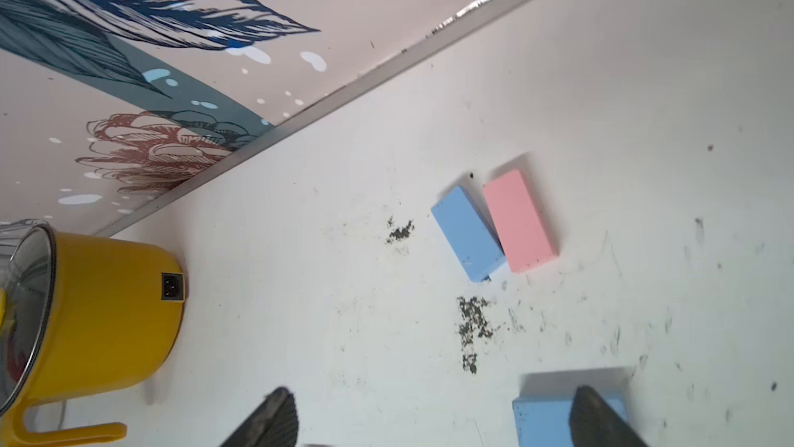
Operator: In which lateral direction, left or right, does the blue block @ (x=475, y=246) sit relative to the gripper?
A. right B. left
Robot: A
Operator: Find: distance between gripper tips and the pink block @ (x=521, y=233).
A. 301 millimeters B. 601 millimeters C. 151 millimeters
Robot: C
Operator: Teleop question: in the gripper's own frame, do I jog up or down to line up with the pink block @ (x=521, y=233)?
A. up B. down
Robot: B
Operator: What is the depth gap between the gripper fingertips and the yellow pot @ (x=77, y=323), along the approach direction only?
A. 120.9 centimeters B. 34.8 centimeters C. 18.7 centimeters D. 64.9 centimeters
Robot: C
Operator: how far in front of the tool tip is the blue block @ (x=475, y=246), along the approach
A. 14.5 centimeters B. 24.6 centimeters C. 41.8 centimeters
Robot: A
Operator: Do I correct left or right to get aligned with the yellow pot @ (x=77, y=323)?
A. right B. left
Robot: B
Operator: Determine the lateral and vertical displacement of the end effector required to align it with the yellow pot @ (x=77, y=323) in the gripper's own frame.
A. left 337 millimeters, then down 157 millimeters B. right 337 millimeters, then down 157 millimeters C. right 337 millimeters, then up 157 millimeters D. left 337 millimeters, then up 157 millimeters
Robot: A
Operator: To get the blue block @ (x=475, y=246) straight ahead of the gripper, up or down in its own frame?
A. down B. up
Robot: A
